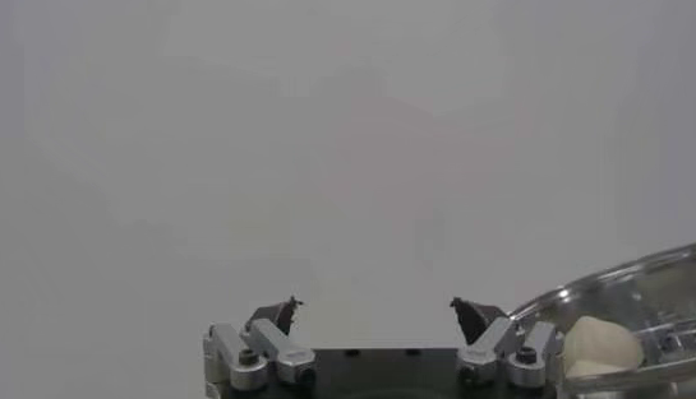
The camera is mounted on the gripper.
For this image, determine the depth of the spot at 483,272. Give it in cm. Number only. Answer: 64.2
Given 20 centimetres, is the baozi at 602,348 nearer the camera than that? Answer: No
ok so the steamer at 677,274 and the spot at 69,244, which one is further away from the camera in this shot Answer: spot at 69,244
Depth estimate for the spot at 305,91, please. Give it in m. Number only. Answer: 0.663
